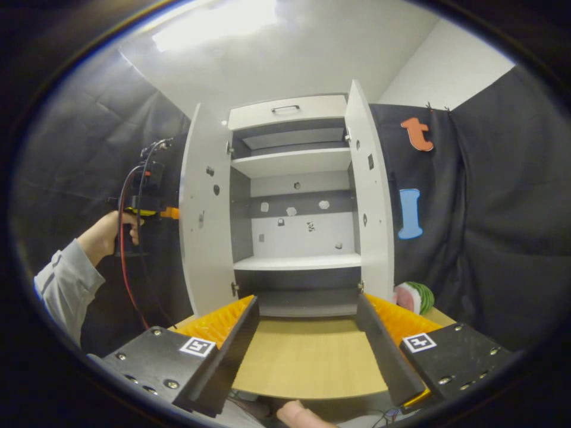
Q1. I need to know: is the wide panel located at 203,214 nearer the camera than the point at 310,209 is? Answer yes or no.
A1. yes

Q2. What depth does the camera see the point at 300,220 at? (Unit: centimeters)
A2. 95.3 centimeters

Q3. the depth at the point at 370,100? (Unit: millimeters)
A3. 2336 millimeters

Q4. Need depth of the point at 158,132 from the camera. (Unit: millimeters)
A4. 738 millimeters

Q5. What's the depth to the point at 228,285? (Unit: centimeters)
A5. 61.4 centimeters

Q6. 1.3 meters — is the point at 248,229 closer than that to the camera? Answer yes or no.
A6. yes

